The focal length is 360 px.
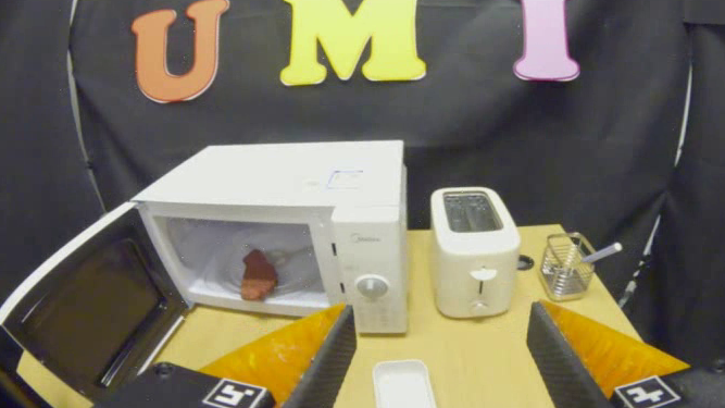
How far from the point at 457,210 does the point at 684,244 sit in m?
0.796

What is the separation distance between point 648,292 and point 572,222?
49.3 cm

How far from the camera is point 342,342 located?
0.428 ft

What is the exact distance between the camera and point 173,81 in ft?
2.560

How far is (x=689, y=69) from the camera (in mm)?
571

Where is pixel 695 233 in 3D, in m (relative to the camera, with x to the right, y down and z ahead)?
(0.923, 0.126, 0.648)

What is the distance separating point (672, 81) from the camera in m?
0.606

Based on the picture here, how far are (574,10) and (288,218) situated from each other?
831 millimetres

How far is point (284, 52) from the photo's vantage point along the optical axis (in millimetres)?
754

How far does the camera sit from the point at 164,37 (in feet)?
2.378

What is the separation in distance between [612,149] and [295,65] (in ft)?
2.840

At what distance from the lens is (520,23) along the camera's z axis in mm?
664

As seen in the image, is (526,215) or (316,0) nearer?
(316,0)

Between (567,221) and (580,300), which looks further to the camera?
(567,221)

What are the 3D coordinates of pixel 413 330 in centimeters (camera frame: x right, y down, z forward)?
(7.3, 22.7, 51.5)

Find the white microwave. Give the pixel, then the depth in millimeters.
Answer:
[294, 194], 453 millimeters

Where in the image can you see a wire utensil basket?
(564, 267)

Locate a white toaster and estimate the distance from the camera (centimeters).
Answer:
[473, 254], 46.3 centimeters

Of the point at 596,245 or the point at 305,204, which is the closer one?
the point at 305,204

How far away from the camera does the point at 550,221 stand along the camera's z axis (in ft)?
2.863

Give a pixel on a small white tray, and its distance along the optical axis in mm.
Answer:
[407, 405], 377 mm
